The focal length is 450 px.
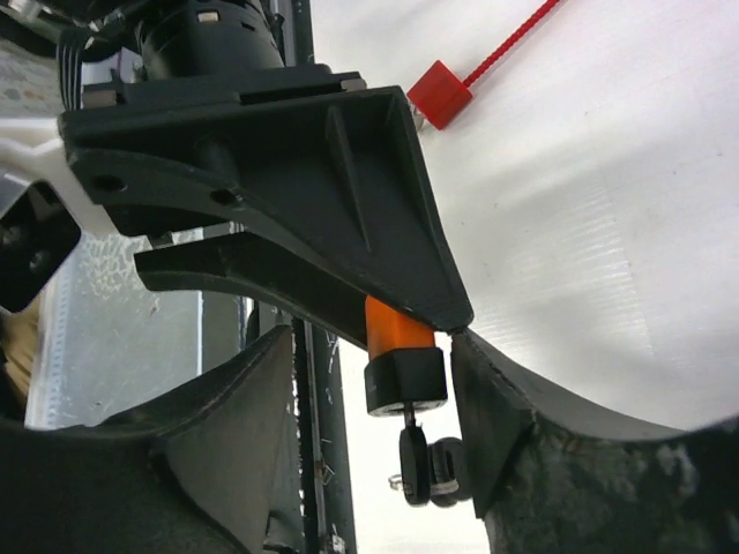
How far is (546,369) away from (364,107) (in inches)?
6.48

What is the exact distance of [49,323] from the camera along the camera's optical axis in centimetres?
68.4

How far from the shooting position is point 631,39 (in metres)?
0.237

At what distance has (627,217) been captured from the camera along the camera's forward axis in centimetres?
22.3

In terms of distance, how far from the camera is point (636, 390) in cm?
20.8

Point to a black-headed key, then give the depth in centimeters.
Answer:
(415, 468), 13.1 centimeters

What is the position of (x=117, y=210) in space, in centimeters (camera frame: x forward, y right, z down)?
(15.2, -8.7, -2.4)

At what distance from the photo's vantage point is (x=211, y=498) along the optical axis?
80mm

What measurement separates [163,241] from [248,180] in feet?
0.220

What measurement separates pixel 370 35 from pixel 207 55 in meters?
0.240

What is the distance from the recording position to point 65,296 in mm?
664

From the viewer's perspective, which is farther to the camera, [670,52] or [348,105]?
[670,52]

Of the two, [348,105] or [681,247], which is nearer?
[348,105]

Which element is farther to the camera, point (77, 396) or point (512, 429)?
point (77, 396)

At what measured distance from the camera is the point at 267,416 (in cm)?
11.8

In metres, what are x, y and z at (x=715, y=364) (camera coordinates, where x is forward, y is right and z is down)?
(0.192, 0.147, 0.035)

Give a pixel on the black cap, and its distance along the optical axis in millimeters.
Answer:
[405, 381], 132 millimeters

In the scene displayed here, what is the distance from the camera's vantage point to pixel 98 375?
548 millimetres

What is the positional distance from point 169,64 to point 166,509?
0.159 meters
